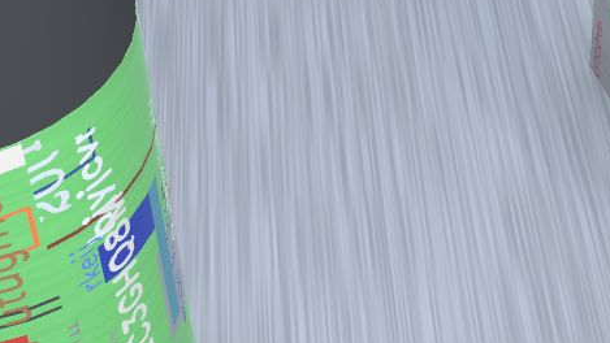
closer one? point (364, 114) / point (103, 140)
Tell me briefly.

Should be point (103, 140).

What's the depth to point (502, 185) (metres)? Tell me briefly.

I'd say 0.542 meters.

Point (502, 185) and point (519, 12): distance (metres)? Tell me briefly.

My estimate is 0.094 meters.

Identify the one closer to the camera: point (38, 9) or point (519, 12). Tell me briefly.

point (38, 9)

Which is closer to where the photo was taken from, point (164, 270) or point (4, 0)? Tell me briefly.

Closer: point (4, 0)

Work out how far point (364, 114) is from point (164, 270). In metres, please. Tell me briefly.

0.192 meters

